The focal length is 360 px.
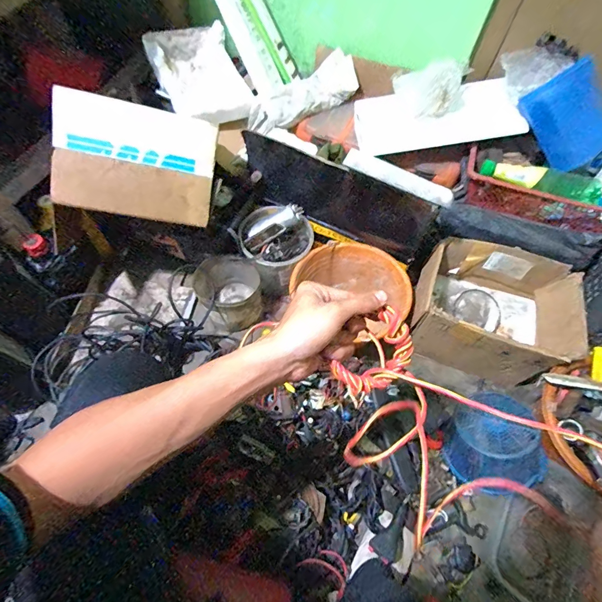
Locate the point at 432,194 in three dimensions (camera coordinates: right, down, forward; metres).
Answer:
(0.231, -0.188, 0.641)

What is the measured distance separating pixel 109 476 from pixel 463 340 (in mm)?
652

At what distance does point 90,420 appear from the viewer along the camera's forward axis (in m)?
0.32

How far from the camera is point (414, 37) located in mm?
820

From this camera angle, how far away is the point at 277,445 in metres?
0.70

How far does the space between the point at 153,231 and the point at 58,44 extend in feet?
1.33

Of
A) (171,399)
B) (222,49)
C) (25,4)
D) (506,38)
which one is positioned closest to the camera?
(171,399)

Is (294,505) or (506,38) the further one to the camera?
(506,38)

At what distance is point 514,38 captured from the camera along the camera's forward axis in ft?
2.47

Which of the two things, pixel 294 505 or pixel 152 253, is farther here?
pixel 152 253

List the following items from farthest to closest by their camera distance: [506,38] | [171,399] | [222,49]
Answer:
[222,49], [506,38], [171,399]

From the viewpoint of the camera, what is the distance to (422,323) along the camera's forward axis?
755 millimetres

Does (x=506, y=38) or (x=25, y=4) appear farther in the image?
(x=506, y=38)

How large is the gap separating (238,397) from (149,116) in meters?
0.56

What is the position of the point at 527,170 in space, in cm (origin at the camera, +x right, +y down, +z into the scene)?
(44.6, -25.8, 71.8)

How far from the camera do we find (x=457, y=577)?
26.23 inches

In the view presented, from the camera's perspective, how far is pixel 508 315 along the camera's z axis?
0.86m

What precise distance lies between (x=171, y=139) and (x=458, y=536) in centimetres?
92.3

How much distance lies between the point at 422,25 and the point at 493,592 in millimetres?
1135

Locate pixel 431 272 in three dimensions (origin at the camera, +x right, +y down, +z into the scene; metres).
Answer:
(0.276, -0.060, 0.770)

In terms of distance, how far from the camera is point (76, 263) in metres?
0.83

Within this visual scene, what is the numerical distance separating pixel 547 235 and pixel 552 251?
36 mm

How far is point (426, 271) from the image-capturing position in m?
0.81
